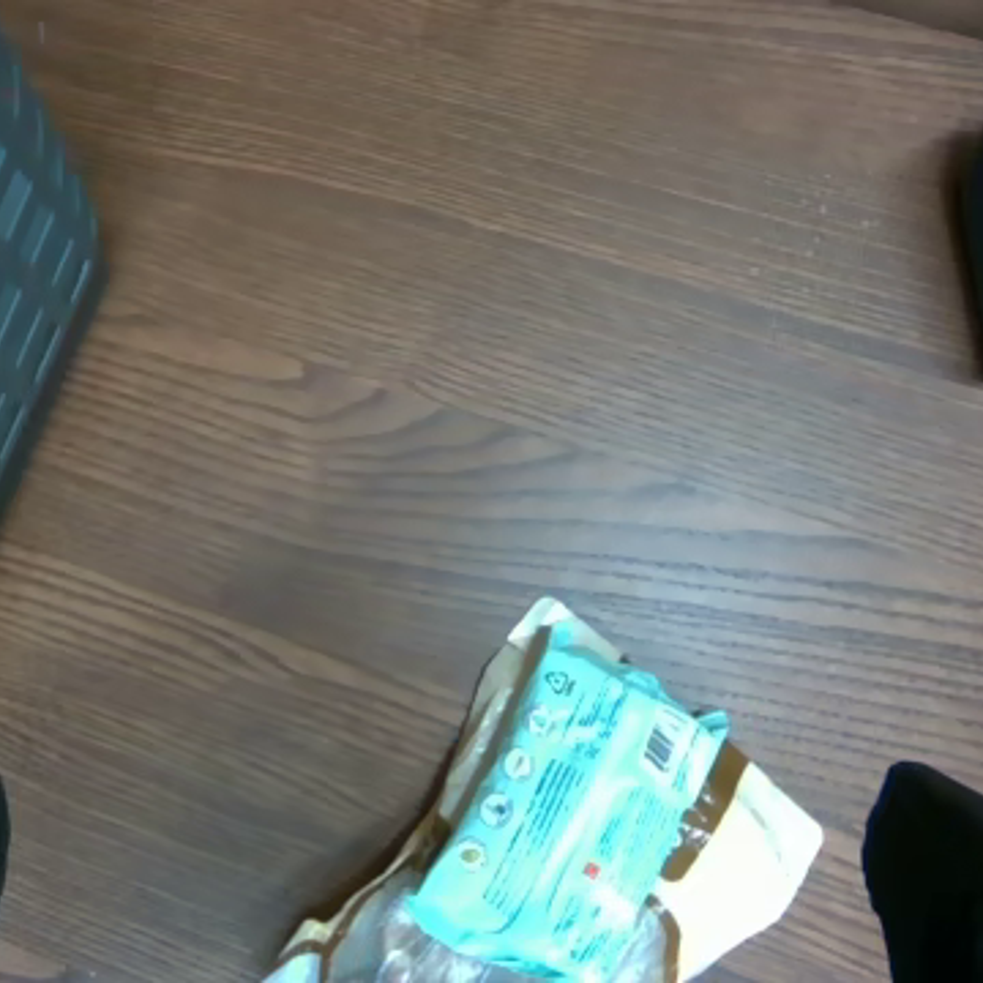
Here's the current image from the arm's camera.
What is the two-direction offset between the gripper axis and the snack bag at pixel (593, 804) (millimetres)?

right 67, down 182

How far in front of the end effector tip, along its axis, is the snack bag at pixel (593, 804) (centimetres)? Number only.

18

